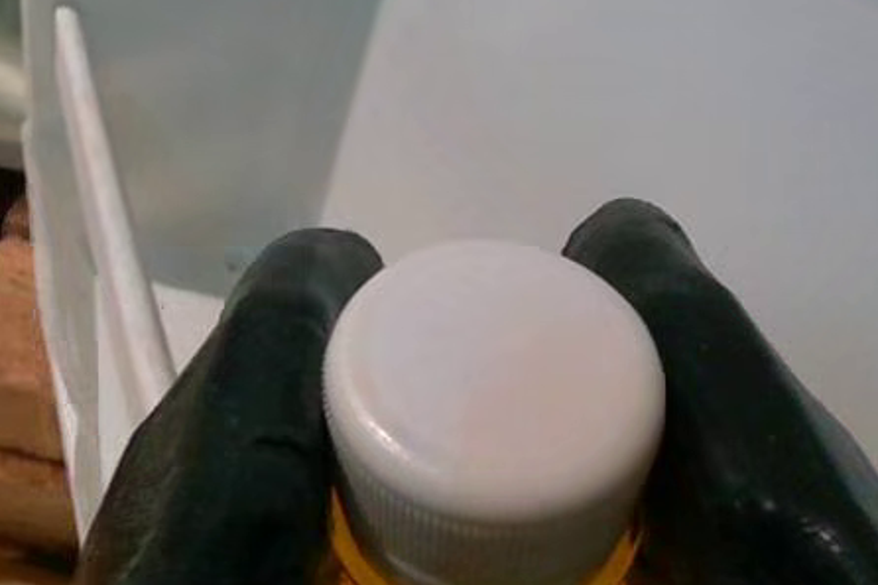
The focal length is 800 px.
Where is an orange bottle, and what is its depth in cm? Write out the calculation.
Location: (483, 530)
Edges: (339, 464), (648, 464)
Span in pixels = 648 - 339 = 309 px
True span ≈ 2.4 cm
Distance = focal length × true span / span in pixels = 800 × 2.4 / 309 = 6.2 cm
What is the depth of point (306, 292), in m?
0.073
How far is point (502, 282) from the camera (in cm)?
6.8
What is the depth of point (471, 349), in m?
0.064
